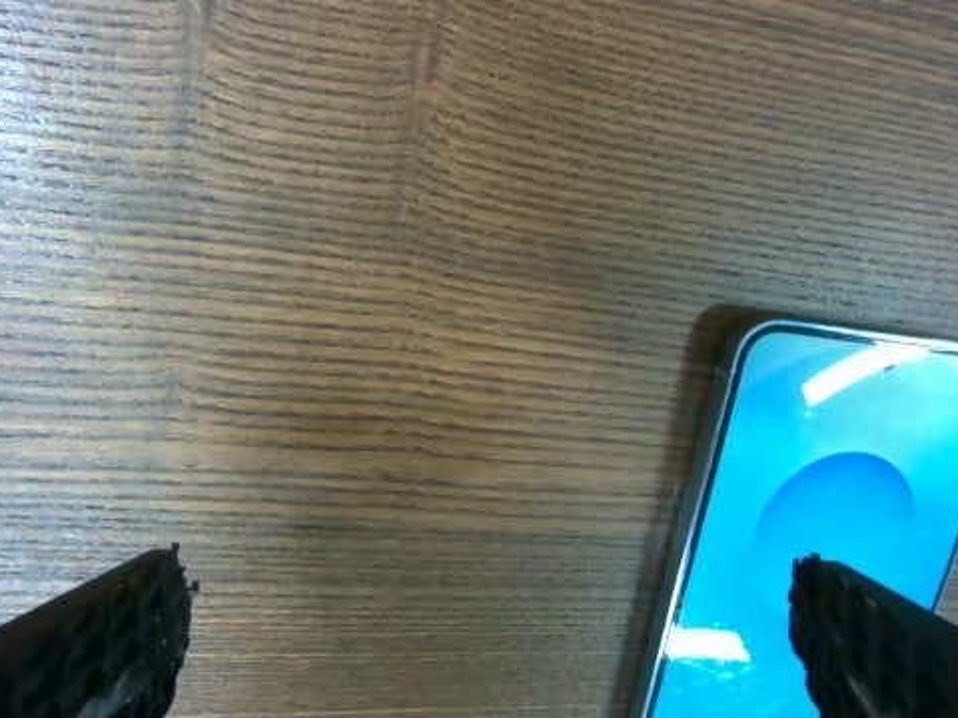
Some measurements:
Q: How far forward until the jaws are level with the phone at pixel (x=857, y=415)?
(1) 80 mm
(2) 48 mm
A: 2
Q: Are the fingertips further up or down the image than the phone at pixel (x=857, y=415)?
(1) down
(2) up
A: 1
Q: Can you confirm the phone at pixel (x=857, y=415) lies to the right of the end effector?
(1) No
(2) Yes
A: 2
